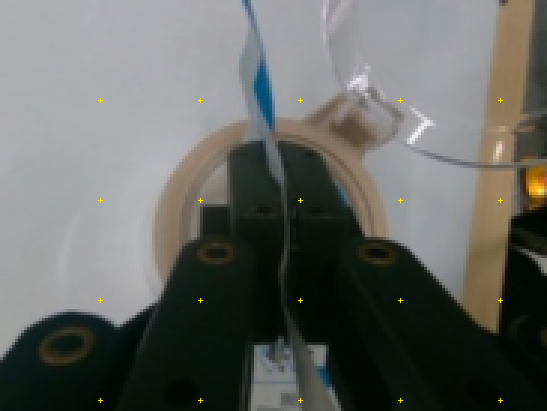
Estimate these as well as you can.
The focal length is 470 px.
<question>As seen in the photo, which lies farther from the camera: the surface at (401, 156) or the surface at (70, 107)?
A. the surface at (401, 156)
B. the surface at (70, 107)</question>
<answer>A</answer>
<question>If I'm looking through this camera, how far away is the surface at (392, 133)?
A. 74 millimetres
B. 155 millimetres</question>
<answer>B</answer>
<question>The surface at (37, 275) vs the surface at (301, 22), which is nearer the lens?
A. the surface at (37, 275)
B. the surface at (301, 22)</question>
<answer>A</answer>
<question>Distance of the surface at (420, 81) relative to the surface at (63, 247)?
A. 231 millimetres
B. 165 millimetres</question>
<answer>A</answer>
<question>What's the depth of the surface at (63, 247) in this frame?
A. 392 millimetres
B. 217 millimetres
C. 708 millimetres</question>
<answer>B</answer>
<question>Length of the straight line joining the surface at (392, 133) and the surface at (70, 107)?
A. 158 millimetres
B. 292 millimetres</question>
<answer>A</answer>
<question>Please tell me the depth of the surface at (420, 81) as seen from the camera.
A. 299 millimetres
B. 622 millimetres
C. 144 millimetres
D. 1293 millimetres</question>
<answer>A</answer>
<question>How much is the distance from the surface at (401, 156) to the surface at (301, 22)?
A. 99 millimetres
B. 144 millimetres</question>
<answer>A</answer>
